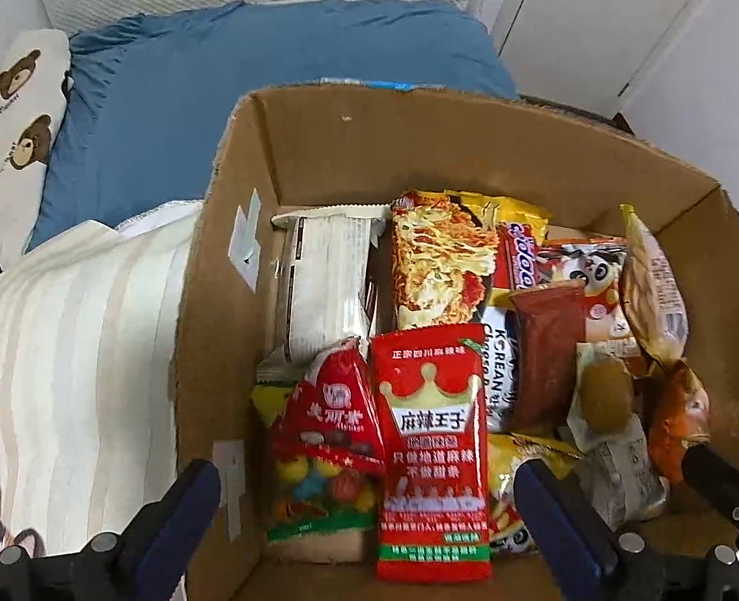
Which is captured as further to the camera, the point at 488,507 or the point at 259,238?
the point at 259,238

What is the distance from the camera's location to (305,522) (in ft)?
0.553

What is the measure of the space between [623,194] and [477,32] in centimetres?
100.1

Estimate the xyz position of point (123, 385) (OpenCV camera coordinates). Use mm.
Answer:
(-142, 45, 184)

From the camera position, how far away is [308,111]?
0.174 m

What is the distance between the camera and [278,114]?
0.569ft

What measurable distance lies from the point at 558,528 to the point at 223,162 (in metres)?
0.175

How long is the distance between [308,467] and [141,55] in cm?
113.0

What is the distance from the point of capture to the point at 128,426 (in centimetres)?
17.8

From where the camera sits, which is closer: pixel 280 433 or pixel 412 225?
pixel 280 433

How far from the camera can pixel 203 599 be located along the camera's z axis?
0.098 meters

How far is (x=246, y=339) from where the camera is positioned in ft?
0.591

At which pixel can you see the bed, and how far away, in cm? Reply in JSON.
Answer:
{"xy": [51, 366], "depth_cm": 18.0}

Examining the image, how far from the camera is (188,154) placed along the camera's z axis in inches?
25.49

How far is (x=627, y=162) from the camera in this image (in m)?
0.186

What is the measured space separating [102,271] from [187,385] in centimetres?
14.8

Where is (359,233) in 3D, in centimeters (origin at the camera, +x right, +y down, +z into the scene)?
(-0.5, -3.8, 21.2)

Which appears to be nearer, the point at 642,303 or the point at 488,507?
the point at 488,507
